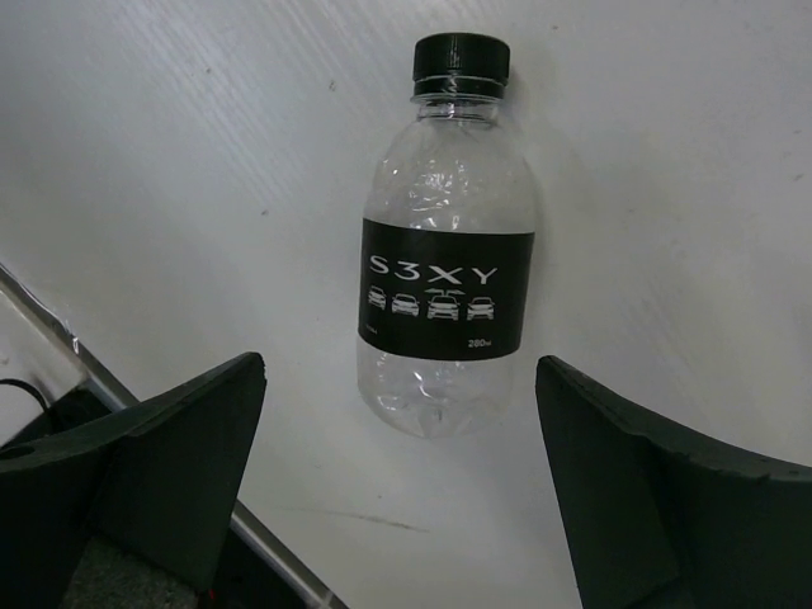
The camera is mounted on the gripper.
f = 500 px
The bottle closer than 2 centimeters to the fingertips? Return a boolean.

false

